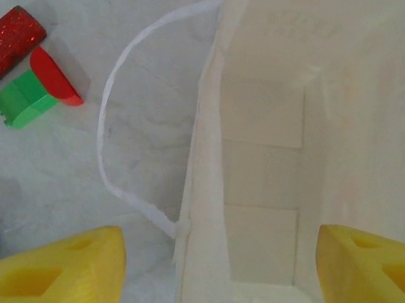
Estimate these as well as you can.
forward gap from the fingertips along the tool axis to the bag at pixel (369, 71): 18 centimetres
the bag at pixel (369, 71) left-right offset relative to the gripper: 11 centimetres to the right
